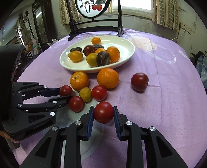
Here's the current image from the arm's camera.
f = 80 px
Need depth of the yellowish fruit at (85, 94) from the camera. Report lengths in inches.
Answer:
Around 6 in.
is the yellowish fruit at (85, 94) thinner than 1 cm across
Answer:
No
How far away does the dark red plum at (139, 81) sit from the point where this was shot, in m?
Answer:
0.14 m.
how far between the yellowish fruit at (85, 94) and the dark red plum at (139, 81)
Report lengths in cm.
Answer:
Close to 11 cm.
